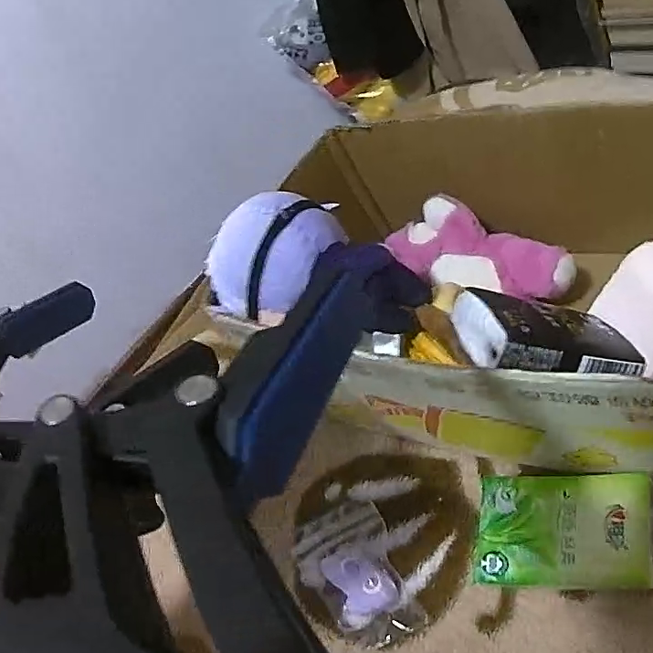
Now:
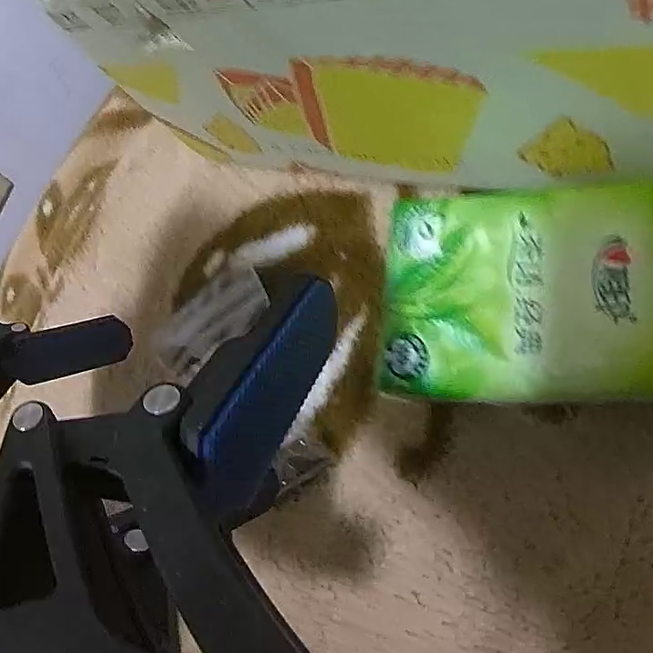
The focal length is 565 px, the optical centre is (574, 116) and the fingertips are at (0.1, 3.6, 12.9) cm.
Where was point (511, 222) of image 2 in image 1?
[558, 495]
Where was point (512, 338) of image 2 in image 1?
[558, 556]
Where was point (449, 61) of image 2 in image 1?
[527, 423]
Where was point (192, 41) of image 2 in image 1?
[355, 381]
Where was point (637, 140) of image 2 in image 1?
[631, 455]
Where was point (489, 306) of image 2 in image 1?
[545, 539]
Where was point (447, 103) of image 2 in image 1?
[523, 436]
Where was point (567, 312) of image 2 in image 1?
[589, 544]
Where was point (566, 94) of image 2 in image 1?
[591, 438]
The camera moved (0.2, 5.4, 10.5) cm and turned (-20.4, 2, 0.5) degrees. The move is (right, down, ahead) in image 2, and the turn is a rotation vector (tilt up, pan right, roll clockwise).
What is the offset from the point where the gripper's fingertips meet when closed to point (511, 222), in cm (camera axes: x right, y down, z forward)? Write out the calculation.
In image 1: (558, 495)
Lens distortion: large, but it has little effect on this depth
With the camera's turn undone = (558, 495) rotated by (20.4, -2, -0.5) degrees = (544, 252)
Disparity in x = 544 - 511 = 33 px
Pixels from centre = 544 - 574 = -30 px
Depth = (focal length · move right - pixels from centre · move ahead) / disparity = (565 · 0.2 - (-30) · 10.5) / 33 = (113 - (-315)) / 33 = 428 / 33 = 13.0 cm
Right of the camera = (x - centre x) · depth / focal length = (511 - 574) · 13.0 / 565 = -1.4 cm
Down from the camera = (y - centre y) · depth / focal length = (222 - 116) · 13.0 / 565 = 2.4 cm
Offset = (right, down, depth) - fingertips = (-1.4, 2.4, 13.0) - (0.1, 3.6, 12.9) = (-1.5, -1.2, 0.1) cm
Is that point where the fingertips would close? maybe
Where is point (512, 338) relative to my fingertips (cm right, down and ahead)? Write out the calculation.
In image 1: (558, 556)
Lens distortion: too large to triangulate
Depth ≈ 11.9 cm
Right of the camera ≈ -1.4 cm
Down from the camera ≈ 5.0 cm
Offset = (right, down, depth) - fingertips = (-1.4, 5.0, 11.9) - (0.1, 3.6, 12.9) = (-1.5, 1.4, -1.0) cm
Is that point where the fingertips would close? maybe
